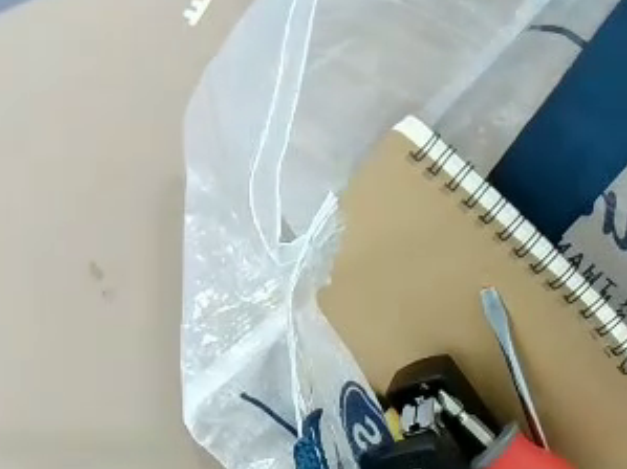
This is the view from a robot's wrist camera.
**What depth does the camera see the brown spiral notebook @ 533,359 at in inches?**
About 9.4 in

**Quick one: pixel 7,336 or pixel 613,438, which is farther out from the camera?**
Pixel 7,336

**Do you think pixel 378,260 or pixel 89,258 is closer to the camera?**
Pixel 378,260

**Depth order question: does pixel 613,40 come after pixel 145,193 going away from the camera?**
No

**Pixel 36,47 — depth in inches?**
About 16.0 in

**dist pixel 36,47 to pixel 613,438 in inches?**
About 14.1 in

